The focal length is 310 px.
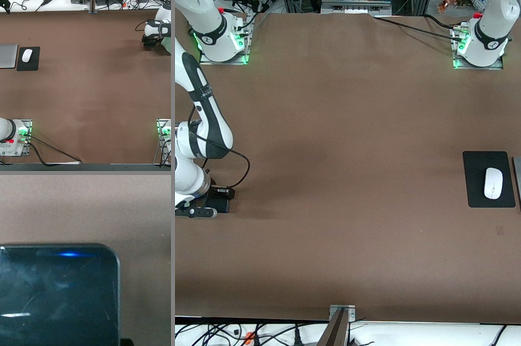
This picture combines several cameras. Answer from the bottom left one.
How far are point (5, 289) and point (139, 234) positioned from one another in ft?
0.27

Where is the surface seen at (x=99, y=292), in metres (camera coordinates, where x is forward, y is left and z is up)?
(0.142, -0.006, -0.014)

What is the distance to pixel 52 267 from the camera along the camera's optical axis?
0.458 feet

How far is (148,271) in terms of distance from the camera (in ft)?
0.61

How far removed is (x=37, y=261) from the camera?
14.0 centimetres

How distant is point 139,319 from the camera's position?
192 millimetres

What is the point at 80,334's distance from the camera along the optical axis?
0.14 metres

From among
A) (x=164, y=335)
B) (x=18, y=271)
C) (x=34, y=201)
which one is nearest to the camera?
(x=18, y=271)

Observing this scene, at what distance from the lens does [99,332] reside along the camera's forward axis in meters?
0.14

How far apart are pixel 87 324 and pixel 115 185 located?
77 millimetres

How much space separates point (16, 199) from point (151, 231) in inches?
3.08

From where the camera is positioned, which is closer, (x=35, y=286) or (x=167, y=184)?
(x=35, y=286)

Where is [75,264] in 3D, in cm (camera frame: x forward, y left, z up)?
(14.0, 0.5, -0.2)

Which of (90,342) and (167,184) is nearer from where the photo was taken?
(90,342)

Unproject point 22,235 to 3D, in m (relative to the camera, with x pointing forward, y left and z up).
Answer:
(0.172, 0.036, 0.014)

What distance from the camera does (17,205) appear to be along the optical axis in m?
0.17

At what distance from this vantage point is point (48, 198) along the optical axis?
6.64 inches

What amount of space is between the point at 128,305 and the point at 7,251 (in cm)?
8.4

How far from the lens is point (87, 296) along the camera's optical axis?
141mm

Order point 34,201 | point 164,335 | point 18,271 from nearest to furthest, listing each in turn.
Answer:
point 18,271 < point 34,201 < point 164,335

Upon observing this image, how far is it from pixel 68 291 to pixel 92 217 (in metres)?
0.05

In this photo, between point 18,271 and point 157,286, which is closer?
point 18,271
